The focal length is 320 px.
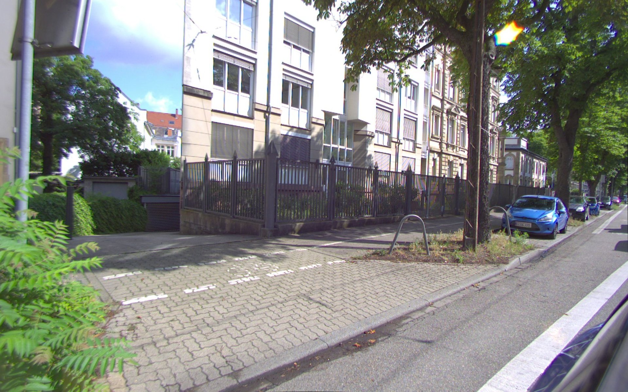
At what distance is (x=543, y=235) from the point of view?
11958mm

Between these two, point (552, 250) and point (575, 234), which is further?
point (575, 234)

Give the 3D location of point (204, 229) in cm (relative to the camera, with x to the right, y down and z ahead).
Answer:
(-360, 122, 1110)

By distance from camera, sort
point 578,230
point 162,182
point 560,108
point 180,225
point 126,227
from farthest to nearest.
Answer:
point 162,182 → point 126,227 → point 560,108 → point 578,230 → point 180,225

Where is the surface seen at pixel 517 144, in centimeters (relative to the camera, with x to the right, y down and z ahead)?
(3147, -690, 4919)

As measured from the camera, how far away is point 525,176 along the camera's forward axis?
51130mm

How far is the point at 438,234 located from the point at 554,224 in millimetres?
4931

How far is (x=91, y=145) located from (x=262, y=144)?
16664 mm

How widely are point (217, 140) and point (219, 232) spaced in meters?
5.05

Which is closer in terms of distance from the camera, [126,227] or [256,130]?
[256,130]

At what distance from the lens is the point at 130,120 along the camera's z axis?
33.2m

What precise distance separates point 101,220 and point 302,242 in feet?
35.2

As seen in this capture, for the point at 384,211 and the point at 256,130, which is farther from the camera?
the point at 256,130

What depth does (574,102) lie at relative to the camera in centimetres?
1574

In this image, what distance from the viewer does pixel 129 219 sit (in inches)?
733

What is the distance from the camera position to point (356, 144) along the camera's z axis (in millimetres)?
21302

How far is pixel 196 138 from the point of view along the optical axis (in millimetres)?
13203

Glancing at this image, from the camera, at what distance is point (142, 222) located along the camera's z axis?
2187 cm

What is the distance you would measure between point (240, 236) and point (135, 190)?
64.1 ft

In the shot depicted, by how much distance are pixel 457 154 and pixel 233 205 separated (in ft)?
90.2

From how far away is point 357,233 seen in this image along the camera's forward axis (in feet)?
31.5

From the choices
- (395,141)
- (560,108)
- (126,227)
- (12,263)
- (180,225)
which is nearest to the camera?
(12,263)

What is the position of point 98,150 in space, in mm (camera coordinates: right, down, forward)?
(-17337, -3333, 26709)
